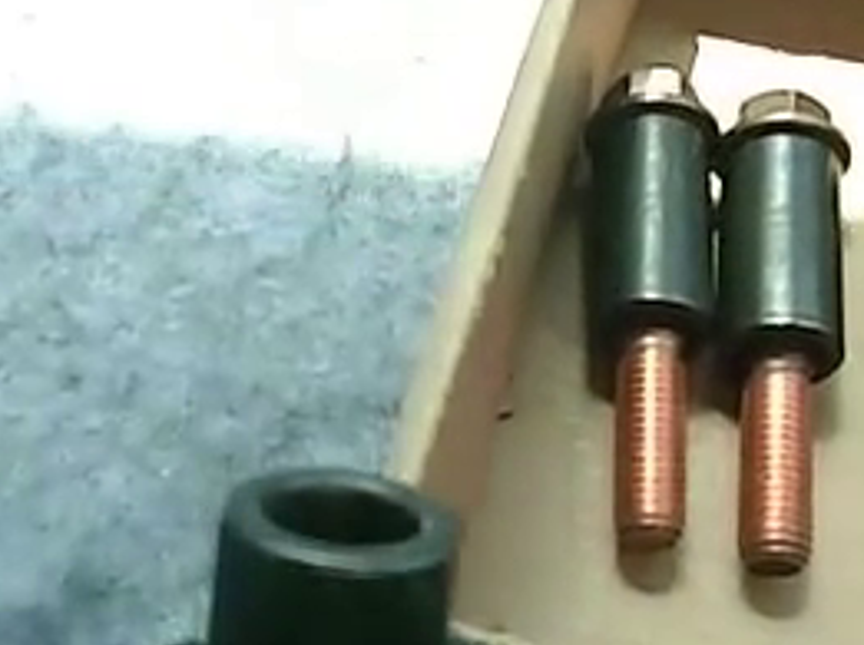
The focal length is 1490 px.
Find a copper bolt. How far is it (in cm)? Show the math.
Location: (653, 385)
Edge pixels: (650, 332), (650, 550)
Size in pixels = 550 - 332 = 218 px
Real size: about 3.1 cm
Distance from the camera = focal length * real size / size in pixels = 1490 * 3.1 / 218 = 21.2 cm
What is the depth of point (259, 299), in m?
0.229
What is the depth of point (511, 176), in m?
0.175
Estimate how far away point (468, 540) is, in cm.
20.7
